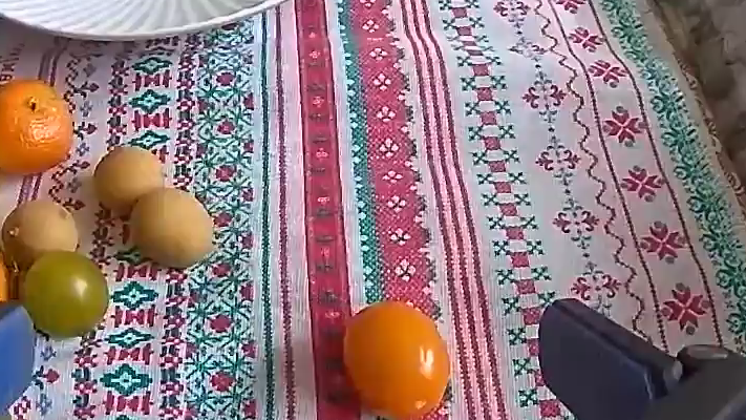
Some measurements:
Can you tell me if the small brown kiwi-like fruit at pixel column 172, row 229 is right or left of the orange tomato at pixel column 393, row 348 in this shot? left
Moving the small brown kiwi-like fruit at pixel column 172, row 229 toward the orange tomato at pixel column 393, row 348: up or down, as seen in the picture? down
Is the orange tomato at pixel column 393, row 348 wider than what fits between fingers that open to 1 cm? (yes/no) yes
